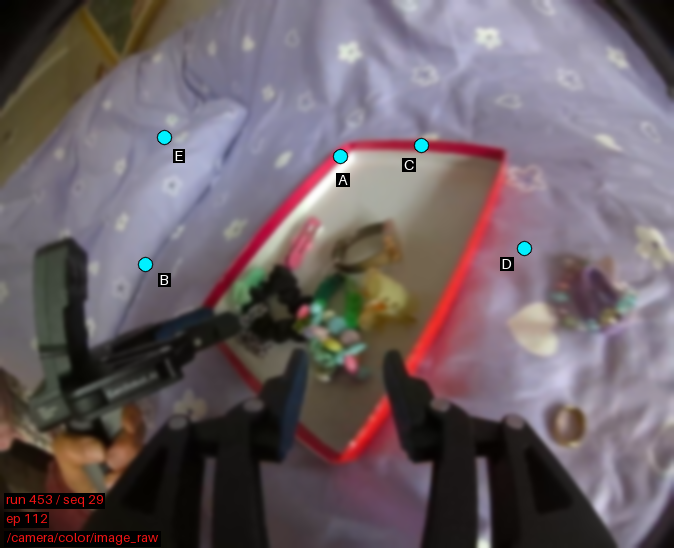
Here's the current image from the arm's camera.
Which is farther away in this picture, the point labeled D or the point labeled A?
point labeled A
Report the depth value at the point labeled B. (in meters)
0.430
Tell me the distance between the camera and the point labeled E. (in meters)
0.541
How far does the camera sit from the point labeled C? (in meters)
0.248
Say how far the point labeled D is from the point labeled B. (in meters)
0.614
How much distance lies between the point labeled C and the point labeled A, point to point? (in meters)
0.112
